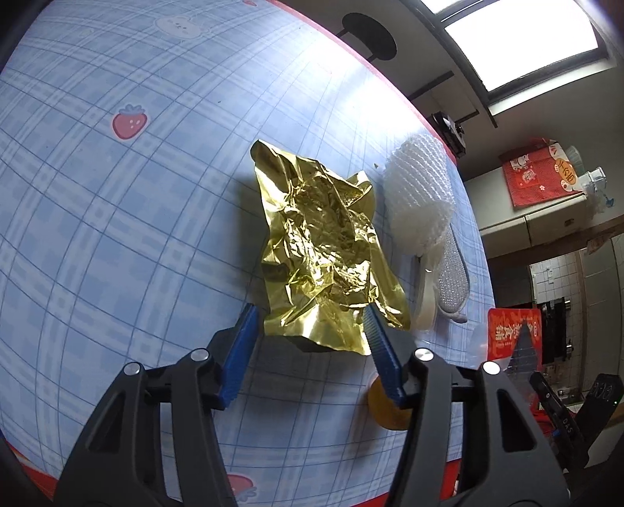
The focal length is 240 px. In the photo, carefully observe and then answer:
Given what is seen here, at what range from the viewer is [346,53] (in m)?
0.307

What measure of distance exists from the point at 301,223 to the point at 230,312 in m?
0.066

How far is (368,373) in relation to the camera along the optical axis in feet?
0.541

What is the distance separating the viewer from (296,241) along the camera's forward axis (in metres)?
0.131

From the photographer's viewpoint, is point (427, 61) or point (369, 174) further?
point (427, 61)

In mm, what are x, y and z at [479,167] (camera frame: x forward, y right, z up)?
(1444, 1296, 641)

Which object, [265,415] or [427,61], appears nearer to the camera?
[265,415]

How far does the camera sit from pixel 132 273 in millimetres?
93

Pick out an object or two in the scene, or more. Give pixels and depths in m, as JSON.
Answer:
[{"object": "crumpled gold foil wrapper", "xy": [320, 249], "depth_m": 0.144}, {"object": "blue checked tablecloth", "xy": [116, 218], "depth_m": 0.092}]

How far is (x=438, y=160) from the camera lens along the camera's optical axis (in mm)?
188

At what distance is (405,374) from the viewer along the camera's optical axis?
2.71 inches

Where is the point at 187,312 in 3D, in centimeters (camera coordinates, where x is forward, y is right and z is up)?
(10.5, -6.2, -3.1)

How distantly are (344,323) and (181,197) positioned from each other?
0.373 feet

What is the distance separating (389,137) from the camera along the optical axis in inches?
11.20

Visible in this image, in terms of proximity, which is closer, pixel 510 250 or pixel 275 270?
pixel 275 270

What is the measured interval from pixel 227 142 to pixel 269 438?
7.45 inches

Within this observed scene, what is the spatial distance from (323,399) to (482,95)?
5.878 ft

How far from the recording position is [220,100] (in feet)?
0.475
